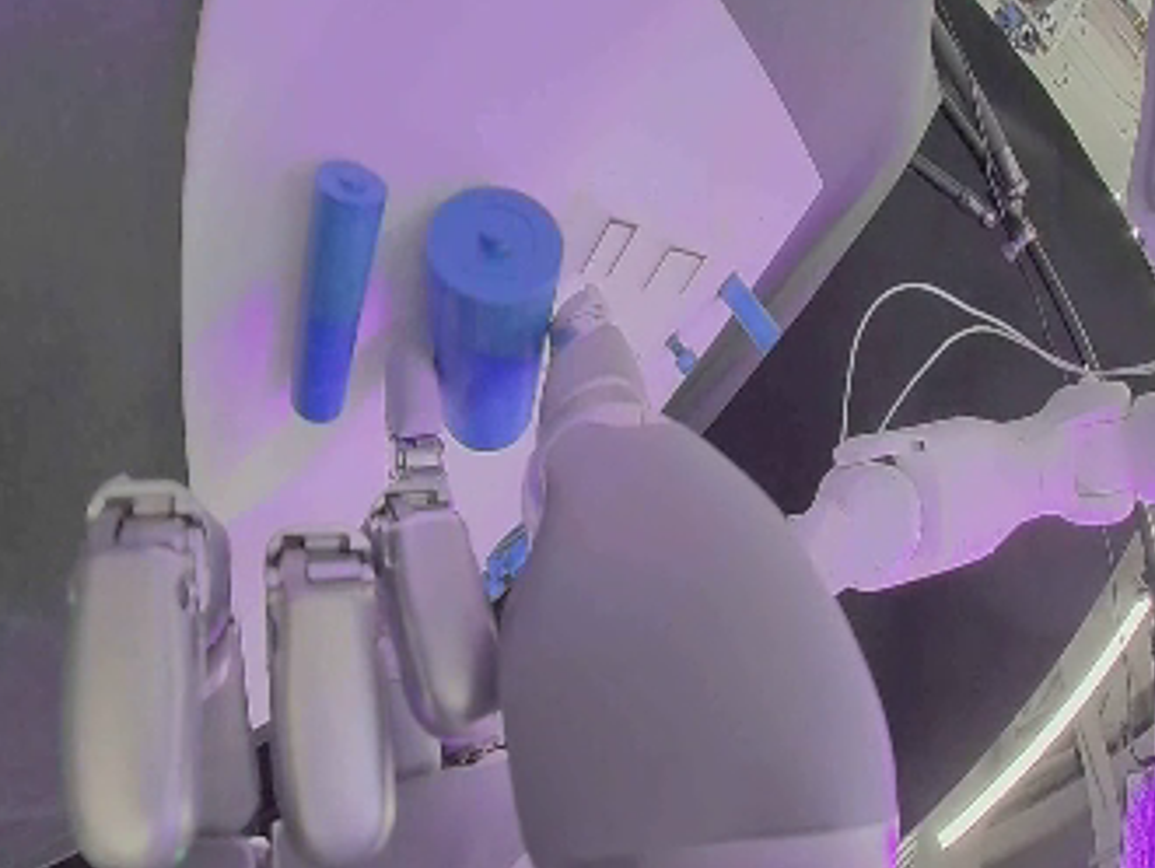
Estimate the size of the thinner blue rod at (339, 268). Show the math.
Physical span ≈ 4.9 cm
Edge pixels: (317, 422), (354, 166)
Apparent span = √((354 - 317)² + (422 - 166)²) = 259 px
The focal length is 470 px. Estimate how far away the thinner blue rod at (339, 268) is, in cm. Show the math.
Distance from the camera = focal length × physical span / apparent span = 470 × 4.9 / 259 = 8.9 cm
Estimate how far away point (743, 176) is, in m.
0.19
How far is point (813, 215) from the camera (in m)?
0.32
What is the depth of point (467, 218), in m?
0.10
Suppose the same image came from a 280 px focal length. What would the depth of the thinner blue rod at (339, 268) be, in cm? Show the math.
Distance from the camera = focal length × physical span / apparent span = 280 × 4.9 / 259 = 5.3 cm
